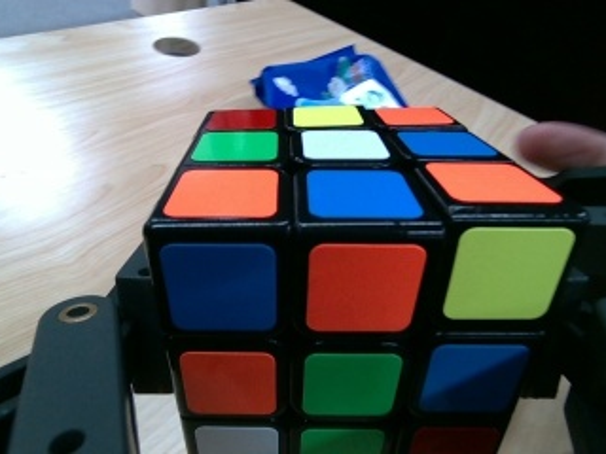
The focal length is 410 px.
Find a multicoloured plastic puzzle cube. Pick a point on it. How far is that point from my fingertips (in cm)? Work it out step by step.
Where the fingertips would meet: pixel (322, 234), depth: about 11.2 cm
Multicoloured plastic puzzle cube: pixel (360, 243), depth: about 5.8 cm
Ahead = object depth - fingertip depth = 5.8 - 11.2 = -5.4 cm
Right of the fingertips: about 0.1 cm
Down from the fingertips: about 0.0 cm
Distance = sqrt(ahead^2 + right^2 + down^2) = sqrt((-5.4)^2 + 0.1^2 + 0.0^2) = 5.4 cm
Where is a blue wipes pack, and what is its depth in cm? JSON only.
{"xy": [339, 80], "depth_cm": 35.2}
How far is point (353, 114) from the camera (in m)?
0.101
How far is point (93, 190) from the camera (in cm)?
27.0
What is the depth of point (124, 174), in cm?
28.6
